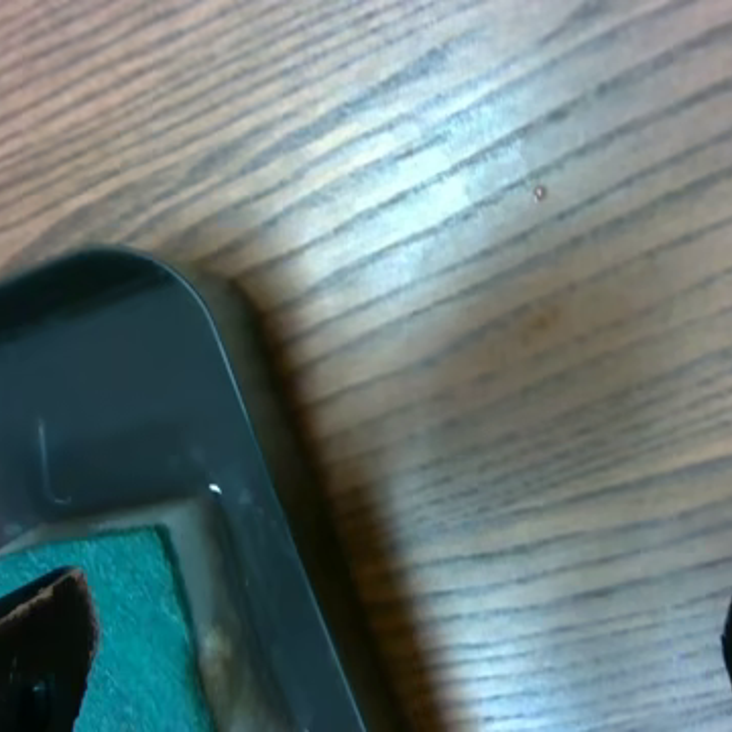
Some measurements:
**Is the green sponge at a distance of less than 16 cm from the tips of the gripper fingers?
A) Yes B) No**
A

